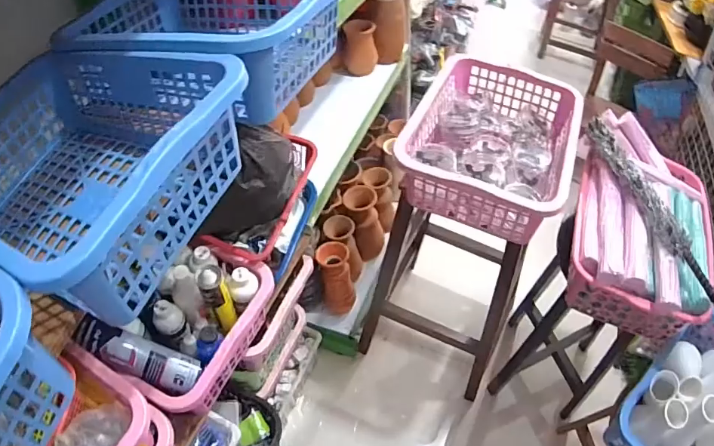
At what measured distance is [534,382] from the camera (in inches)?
54.31

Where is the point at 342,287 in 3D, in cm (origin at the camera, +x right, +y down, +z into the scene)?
(-4.2, 19.0, 136.5)

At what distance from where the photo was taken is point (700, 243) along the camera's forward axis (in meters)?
0.755

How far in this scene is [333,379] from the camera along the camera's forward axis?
1.452m

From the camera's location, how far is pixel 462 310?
1564 millimetres

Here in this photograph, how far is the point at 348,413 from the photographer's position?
4.630 feet

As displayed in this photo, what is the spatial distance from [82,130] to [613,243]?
0.907 metres

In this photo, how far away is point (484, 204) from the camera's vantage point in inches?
30.81

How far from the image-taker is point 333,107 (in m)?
1.328

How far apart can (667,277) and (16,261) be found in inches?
35.18

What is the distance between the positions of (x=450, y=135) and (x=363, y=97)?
0.496 m

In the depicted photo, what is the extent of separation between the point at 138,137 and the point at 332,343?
1023mm

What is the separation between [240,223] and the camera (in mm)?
823

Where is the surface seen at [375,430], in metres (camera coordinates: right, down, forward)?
(0.063, 0.659, 1.364)

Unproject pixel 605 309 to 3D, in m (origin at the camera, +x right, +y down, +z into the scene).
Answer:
(0.472, 0.160, 0.775)

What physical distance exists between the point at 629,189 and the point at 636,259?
0.169 meters

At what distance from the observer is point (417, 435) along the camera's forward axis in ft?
4.358
